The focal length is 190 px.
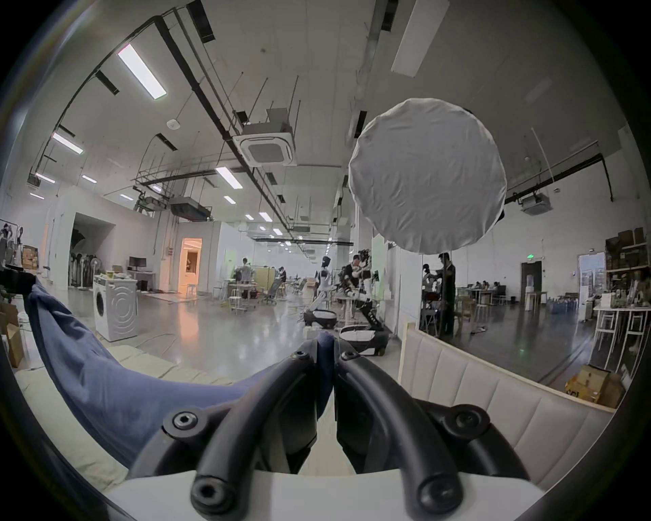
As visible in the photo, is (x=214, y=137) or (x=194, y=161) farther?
(x=194, y=161)

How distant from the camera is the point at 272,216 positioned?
739.0 cm

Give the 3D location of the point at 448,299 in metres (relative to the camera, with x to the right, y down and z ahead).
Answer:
(2.500, 0.796, 3.382)

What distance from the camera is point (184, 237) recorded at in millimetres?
6293

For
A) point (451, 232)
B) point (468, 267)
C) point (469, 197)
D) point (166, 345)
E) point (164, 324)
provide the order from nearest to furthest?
point (469, 197) < point (451, 232) < point (166, 345) < point (164, 324) < point (468, 267)

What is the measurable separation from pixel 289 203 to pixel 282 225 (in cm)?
124.1

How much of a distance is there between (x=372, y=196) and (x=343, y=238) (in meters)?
6.236

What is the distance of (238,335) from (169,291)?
5233mm

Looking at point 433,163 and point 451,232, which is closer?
point 433,163

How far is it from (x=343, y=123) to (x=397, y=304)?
4.707m

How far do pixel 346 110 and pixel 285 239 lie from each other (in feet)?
15.895

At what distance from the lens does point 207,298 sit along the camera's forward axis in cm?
599.9

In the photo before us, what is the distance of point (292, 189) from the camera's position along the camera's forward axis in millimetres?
7790

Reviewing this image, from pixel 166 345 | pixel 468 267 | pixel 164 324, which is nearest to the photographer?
pixel 166 345

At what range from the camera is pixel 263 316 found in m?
4.682

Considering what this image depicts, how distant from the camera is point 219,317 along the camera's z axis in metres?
4.067

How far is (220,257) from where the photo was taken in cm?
645.6

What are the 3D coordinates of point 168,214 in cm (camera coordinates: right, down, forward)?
(-623.1, -183.2, 583.4)

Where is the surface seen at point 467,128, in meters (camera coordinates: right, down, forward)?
(0.597, -0.558, 0.538)

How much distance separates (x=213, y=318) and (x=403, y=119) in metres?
4.785

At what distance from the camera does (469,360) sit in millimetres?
476

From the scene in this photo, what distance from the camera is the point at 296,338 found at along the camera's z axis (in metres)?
3.271
